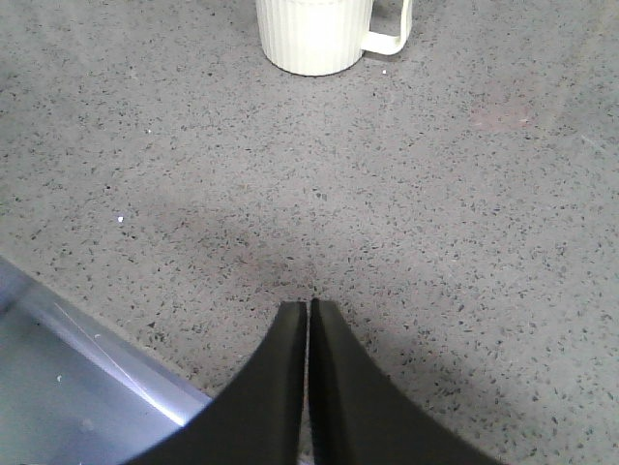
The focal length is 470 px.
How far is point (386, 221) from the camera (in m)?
0.25
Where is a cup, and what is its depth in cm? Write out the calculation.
Position in the image: (310, 38)
Endpoints: (260, 37), (407, 37)
Apparent size = 407 - 260 = 147 px
Actual size ≈ 9.7 cm
Depth = focal length · actual size / apparent size = 470 · 9.7 / 147 = 31.0 cm
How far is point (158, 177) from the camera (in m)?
0.27
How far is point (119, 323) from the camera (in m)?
0.22
